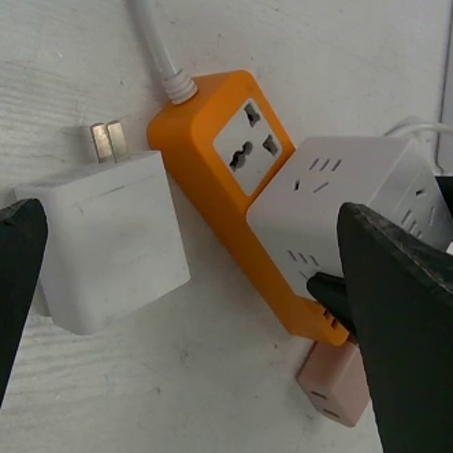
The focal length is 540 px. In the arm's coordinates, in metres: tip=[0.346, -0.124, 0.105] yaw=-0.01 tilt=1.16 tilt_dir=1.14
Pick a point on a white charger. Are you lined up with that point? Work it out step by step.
White charger: pixel (115, 256)
Spot straight below the gripper: (84, 213)
Error right in the picture ≈ 0.013 m
Error up in the picture ≈ -0.016 m
Picture right, in the arm's axes = (cos(yaw), sin(yaw)) = (cos(-0.01), sin(-0.01)) = (1.000, -0.010)
Picture up, in the arm's axes = (-sin(yaw), cos(yaw)) = (0.010, 1.000)
Move = error right × picture right + error up × picture up = 0.013 × (1.000, -0.010) + (-0.016) × (0.010, 1.000) = (0.013, -0.016) m
Goal = tip + move = (0.346, -0.124) + (0.013, -0.016) = (0.359, -0.140) m
Length of the move = √(0.013² + (-0.016)²) = 0.021 m
Lined up (within 0.02 m)? 0.021 ≥ 0.02, so no
